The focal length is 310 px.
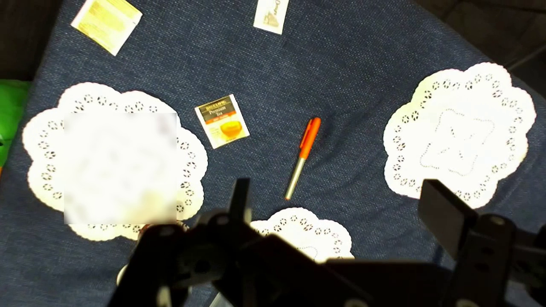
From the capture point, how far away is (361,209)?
0.530 meters

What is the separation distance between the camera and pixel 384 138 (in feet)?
1.612

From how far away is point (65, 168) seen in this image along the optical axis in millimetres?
439

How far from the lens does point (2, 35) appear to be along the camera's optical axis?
1.028 m

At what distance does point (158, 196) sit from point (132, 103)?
14.1 centimetres

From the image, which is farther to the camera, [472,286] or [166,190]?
[166,190]

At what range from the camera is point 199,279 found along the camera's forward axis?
11.6cm

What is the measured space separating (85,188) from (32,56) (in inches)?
35.63

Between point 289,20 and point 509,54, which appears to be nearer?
point 289,20

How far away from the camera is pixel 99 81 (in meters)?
0.404

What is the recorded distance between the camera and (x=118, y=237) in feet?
1.606

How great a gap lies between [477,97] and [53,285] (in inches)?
29.20

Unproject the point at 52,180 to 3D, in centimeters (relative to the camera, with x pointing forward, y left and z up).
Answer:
(44.3, 31.5, -3.7)

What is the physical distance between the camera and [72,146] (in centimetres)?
42.8

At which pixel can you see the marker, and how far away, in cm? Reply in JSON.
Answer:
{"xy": [303, 157], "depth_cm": 47.1}

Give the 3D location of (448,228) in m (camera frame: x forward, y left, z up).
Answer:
(0.133, -0.073, -0.032)

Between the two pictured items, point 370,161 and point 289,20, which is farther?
point 370,161

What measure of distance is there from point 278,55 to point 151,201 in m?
0.282
